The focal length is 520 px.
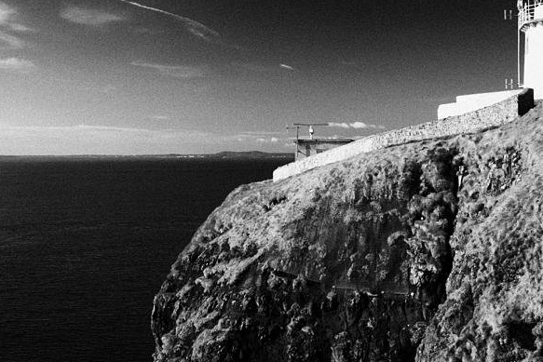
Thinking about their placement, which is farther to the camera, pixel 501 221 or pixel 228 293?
pixel 228 293

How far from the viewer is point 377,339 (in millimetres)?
25010

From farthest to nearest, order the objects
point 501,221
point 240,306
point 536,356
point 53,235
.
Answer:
point 53,235
point 240,306
point 501,221
point 536,356

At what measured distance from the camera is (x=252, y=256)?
99.3 feet

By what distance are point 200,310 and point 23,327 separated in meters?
19.3

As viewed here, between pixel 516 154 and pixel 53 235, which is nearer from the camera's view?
pixel 516 154

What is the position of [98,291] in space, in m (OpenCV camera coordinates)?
(-15.59, 9.98, 50.44)

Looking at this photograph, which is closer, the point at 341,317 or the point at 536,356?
the point at 536,356

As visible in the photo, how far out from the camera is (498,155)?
26.5m

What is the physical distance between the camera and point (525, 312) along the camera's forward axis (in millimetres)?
21299

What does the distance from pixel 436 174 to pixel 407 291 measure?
22.1 ft

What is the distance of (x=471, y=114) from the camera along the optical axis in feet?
99.7

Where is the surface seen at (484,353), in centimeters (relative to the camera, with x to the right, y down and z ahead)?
(882, 712, 2137)

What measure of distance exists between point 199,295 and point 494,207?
17073 mm

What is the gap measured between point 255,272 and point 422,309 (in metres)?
9.21

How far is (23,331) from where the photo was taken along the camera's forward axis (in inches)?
1628

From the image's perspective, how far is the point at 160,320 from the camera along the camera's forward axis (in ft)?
106

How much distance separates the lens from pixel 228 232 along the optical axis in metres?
33.6

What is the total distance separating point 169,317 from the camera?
31914 mm

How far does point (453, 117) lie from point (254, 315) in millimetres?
16554

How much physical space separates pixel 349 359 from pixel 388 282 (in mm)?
4090

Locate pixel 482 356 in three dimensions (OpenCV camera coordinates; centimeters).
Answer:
(871, 725, 2133)

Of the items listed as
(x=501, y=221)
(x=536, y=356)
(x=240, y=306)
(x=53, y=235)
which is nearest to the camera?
(x=536, y=356)
